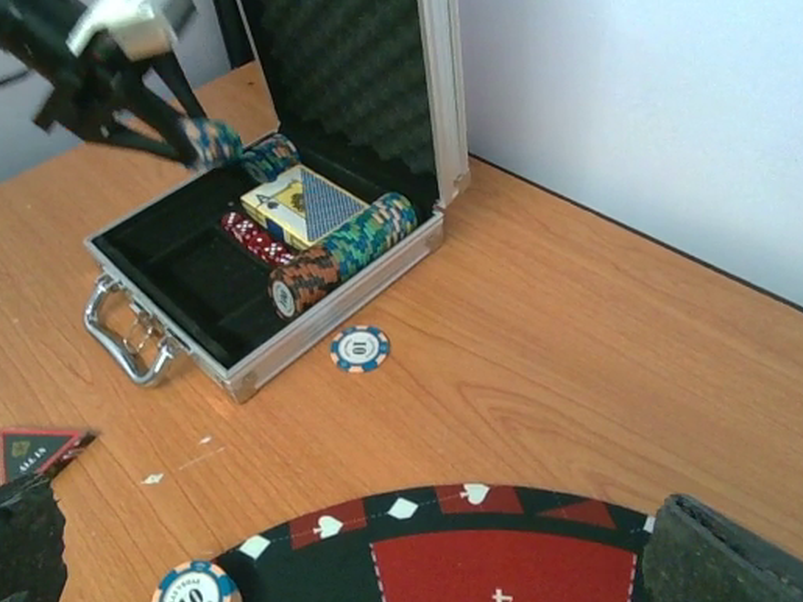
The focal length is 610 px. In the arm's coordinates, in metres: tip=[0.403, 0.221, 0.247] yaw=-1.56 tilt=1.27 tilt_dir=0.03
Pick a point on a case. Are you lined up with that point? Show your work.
Case: pixel (434, 86)
Going straight down, the gripper lands: below the image
Error right in the image ≈ 0.040 m
Error up in the image ≈ 0.321 m
Image right, in the arm's axes = (cos(yaw), sin(yaw)) = (cos(-1.56), sin(-1.56)) = (0.011, -1.000)
Image up, in the arm's axes = (-sin(yaw), cos(yaw)) = (1.000, 0.011)
Move = error right · image right + error up · image up = 0.040 · (0.011, -1.000) + 0.321 · (1.000, 0.011) = (0.321, -0.036) m
New position = tip + move = (0.403, 0.221) + (0.321, -0.036) = (0.724, 0.185) m
Length of the move = √(0.321² + (-0.036)²) = 0.323 m
Lined up (within 0.02 m)? 0.323 ≥ 0.02, so no
